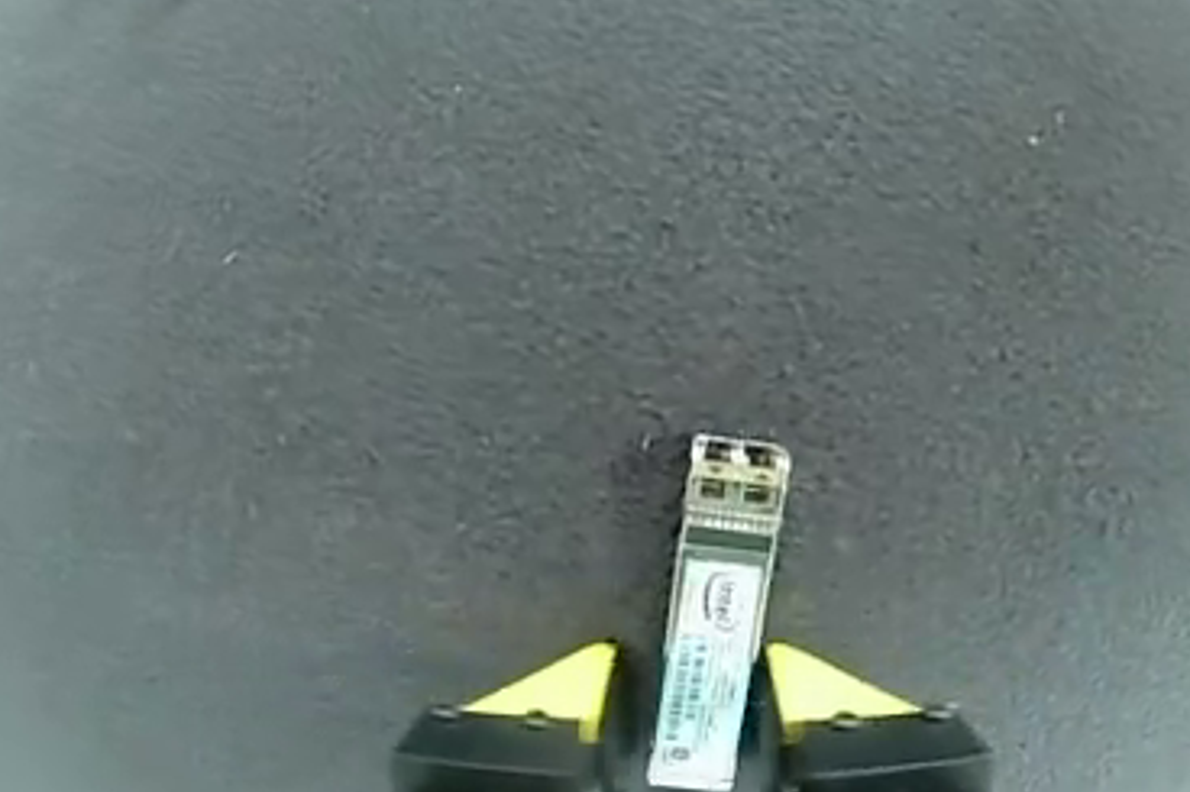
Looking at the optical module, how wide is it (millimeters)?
14 mm.
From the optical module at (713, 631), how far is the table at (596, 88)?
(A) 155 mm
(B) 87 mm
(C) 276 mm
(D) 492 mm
B
